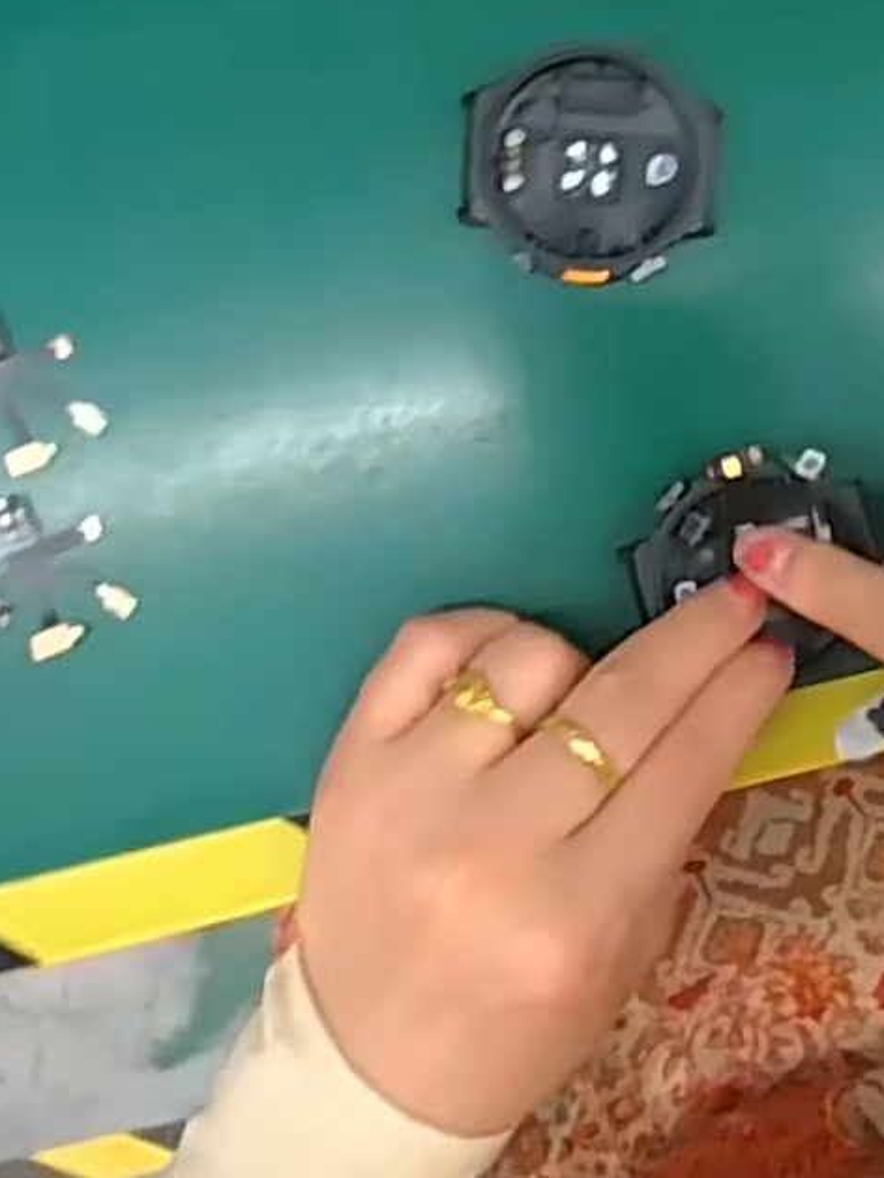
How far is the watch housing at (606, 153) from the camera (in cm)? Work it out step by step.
Edges: (462, 168), (719, 168)
Actual size: about 5.5 cm
Size in the image = 719 - 462 = 257 px
Focal length: about 1200 px
Distance = focal length * actual size / size in the image = 1200 * 5.5 / 257 = 25.7 cm
